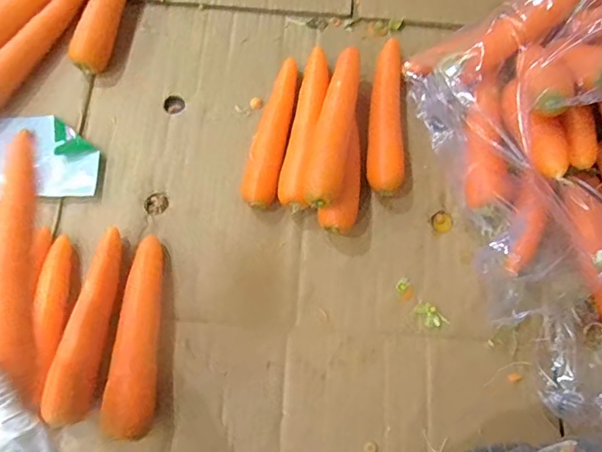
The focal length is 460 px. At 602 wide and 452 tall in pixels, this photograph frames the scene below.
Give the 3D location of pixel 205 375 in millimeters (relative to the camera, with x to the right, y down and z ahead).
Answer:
(-89, 139, 428)

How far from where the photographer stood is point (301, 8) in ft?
1.799

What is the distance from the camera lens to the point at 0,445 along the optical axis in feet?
0.868

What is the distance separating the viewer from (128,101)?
1.689 ft

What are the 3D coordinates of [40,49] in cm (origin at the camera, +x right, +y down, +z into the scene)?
(-29.4, -19.9, 51.8)

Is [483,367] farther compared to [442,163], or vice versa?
[442,163]

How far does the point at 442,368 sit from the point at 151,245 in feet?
0.991

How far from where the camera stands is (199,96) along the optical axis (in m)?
0.518

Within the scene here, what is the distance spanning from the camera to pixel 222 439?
41.0 centimetres

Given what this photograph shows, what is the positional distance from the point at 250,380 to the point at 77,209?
25.0cm

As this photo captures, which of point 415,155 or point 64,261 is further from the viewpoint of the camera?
point 415,155

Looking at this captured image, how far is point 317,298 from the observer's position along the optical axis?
450 millimetres

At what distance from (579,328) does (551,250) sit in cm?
7.7

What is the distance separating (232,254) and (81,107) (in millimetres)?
243

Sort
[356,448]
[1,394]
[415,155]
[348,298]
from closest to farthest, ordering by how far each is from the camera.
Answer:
1. [1,394]
2. [356,448]
3. [348,298]
4. [415,155]

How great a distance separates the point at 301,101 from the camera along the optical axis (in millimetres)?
492

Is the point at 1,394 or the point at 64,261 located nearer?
the point at 1,394

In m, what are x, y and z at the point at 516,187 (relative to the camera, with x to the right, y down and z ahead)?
(0.203, -0.036, 0.434)

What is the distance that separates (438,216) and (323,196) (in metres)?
0.141

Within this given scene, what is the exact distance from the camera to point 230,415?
416 millimetres

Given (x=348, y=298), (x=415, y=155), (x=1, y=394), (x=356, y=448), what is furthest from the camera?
(x=415, y=155)

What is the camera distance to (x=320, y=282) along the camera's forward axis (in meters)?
0.454

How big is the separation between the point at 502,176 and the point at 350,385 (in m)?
0.244
